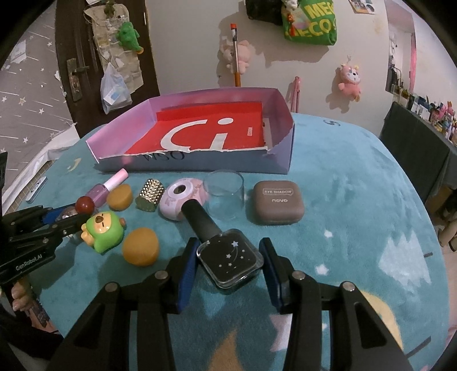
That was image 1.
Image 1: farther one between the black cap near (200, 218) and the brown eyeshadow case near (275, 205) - The brown eyeshadow case
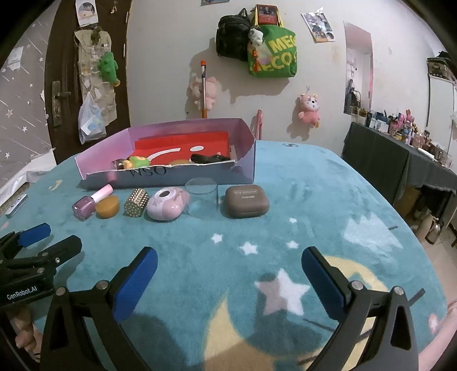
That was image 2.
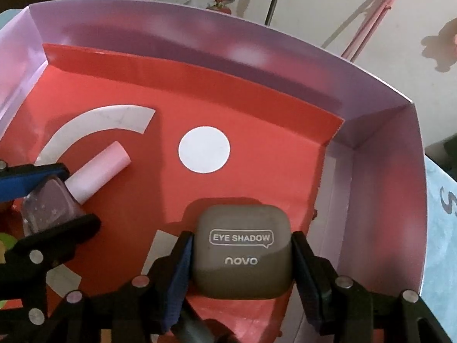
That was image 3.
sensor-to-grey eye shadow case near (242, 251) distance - 4.1 inches
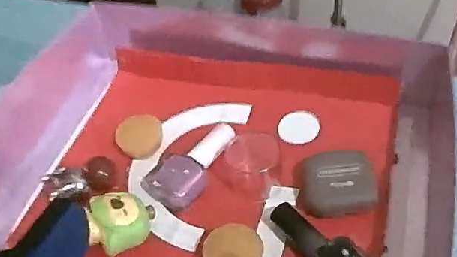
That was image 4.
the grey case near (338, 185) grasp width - 2.1 inches
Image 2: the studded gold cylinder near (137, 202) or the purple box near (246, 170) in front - The studded gold cylinder
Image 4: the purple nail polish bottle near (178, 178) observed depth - 12.1 inches
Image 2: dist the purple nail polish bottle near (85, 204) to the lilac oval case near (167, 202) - 5.5 inches
